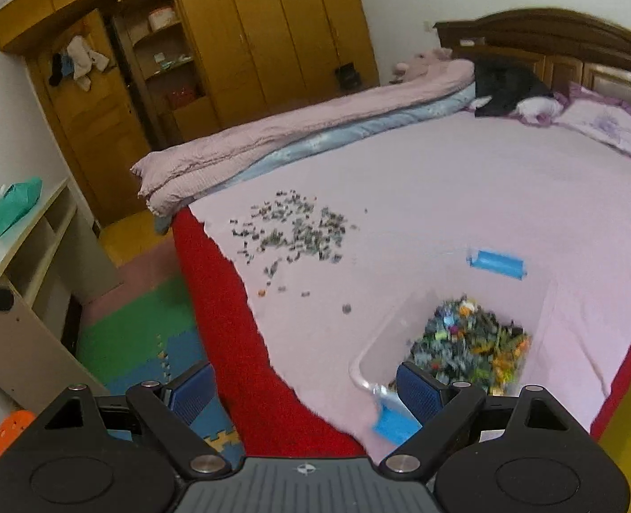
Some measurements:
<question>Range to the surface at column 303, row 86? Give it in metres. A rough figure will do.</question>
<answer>2.8</answer>
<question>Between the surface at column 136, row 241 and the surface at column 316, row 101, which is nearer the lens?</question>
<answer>surface at column 136, row 241</answer>
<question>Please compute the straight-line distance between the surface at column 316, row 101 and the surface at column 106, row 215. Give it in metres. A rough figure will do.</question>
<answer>2.2</answer>
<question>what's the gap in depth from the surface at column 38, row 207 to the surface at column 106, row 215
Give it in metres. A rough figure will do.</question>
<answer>1.6</answer>
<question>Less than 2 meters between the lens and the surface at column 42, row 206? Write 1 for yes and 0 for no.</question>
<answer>1</answer>
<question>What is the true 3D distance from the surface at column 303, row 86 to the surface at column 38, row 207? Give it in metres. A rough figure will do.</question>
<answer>2.4</answer>
